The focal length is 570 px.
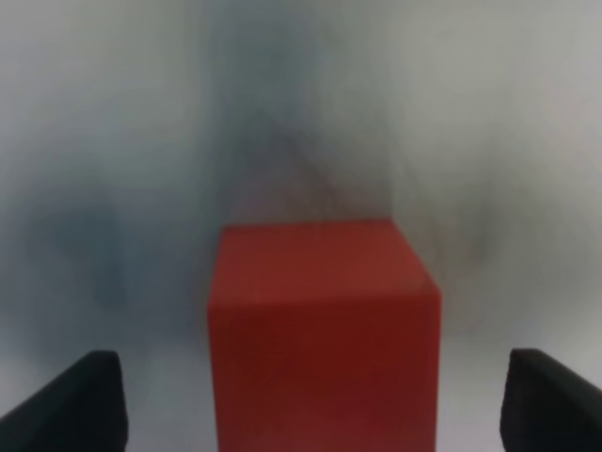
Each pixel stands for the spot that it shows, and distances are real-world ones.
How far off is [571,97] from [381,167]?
4.9cm

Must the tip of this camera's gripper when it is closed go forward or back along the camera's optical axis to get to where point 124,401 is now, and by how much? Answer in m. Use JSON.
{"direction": "back", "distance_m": 0.024}

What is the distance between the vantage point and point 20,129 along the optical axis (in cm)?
13.1

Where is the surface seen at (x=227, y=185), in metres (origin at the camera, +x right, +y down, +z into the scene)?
(-0.020, -0.011, 0.143)

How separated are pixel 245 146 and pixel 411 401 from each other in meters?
0.069

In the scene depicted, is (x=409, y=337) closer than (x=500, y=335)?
Yes

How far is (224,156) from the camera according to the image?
0.139 meters

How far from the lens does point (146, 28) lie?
125 mm

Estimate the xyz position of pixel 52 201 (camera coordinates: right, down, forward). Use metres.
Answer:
(-0.062, -0.007, 0.140)

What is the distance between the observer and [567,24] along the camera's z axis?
13.1 cm

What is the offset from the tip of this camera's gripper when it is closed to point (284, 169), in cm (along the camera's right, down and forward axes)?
(-0.9, -4.5, 1.9)

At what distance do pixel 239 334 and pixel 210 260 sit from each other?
0.147 feet

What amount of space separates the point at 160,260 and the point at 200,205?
19 mm

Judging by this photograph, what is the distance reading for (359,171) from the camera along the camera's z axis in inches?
5.69

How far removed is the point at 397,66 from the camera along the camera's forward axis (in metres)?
0.132

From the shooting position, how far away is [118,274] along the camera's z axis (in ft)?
0.492

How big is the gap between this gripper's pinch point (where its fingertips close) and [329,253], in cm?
2.6

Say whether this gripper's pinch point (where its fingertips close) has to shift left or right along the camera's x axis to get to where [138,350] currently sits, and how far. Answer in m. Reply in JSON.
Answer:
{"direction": "left", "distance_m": 0.050}

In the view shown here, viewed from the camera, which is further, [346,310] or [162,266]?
[162,266]

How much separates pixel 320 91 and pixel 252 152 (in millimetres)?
22

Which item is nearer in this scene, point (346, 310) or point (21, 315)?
point (346, 310)

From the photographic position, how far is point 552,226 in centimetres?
15.5

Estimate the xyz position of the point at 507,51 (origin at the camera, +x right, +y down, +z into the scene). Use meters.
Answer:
(0.046, -0.041, 0.133)

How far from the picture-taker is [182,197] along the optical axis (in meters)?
0.143
